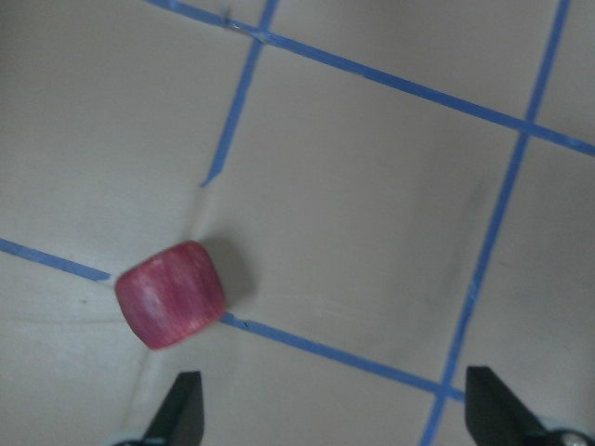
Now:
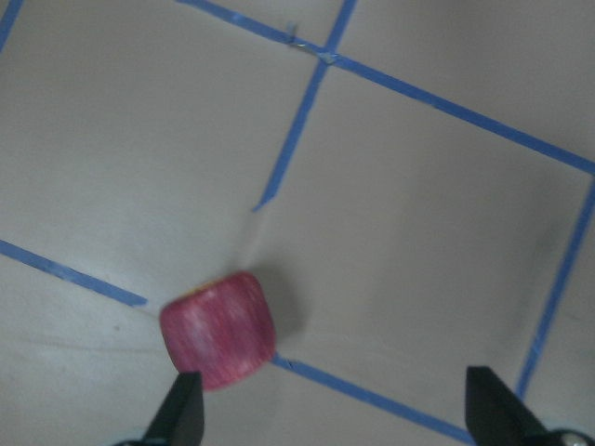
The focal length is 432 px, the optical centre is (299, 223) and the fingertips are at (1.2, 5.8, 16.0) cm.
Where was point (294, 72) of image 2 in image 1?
[231, 53]
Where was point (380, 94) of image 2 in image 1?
[314, 68]
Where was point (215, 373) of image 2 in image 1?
[165, 332]
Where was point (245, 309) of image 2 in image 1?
[190, 274]
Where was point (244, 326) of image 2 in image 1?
[188, 289]
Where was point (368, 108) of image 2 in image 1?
[304, 82]
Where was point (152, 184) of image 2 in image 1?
[105, 168]
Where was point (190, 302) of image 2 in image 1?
[137, 271]
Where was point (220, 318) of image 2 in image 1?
[165, 283]
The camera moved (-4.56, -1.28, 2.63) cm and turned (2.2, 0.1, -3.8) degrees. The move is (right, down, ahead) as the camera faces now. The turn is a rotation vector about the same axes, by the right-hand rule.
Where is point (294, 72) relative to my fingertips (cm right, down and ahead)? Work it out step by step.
Same point in image 1: (231, 53)
Lens distortion: small
Corrected for the turn = (231, 53) rotated by (-2.2, -0.1, 3.8) degrees = (242, 68)
Shift in x = 242 - 294 = -52 px
Pixels from centre = 242 - 299 = -57 px
Depth = (focal length × move right - pixels from centre × move ahead) / shift = (432 × (-4.56) - (-57) × 2.63) / (-52) = (-1969.92 - (-149.91)) / (-52) = -1820.01 / (-52) = 35.0 cm
Right of the camera = (x - centre x) × depth / focal length = (294 - 299) × 35.0 / 432 = -0.4 cm
Down from the camera = (y - centre y) × depth / focal length = (72 - 223) × 35.0 / 432 = -12.2 cm
From the fingertips = (right, down, depth) - fingertips = (-0.4, -12.2, 35.0) - (1.2, 5.8, 16.0) = (-1.6, -18.0, 19.0) cm
Would the fingertips close on that exact spot? no
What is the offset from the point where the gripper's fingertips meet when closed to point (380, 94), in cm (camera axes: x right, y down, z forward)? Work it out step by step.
Same point in image 1: (314, 68)
Lens distortion: small
Corrected for the turn = (314, 68) rotated by (-2.2, -0.1, 3.8) degrees = (323, 88)
Shift in x = 323 - 380 = -57 px
Pixels from centre = 323 - 299 = 24 px
Depth = (focal length × move right - pixels from centre × move ahead) / shift = (432 × (-4.56) - 24 × 2.63) / (-57) = (-1969.92 - 63.12) / (-57) = -2033.04 / (-57) = 35.7 cm
Right of the camera = (x - centre x) × depth / focal length = (380 - 299) × 35.7 / 432 = 6.7 cm
Down from the camera = (y - centre y) × depth / focal length = (94 - 223) × 35.7 / 432 = -10.7 cm
From the fingertips = (right, down, depth) - fingertips = (6.7, -10.7, 35.7) - (1.2, 5.8, 16.0) = (5.5, -16.5, 19.7) cm
Would the fingertips close on that exact spot? no
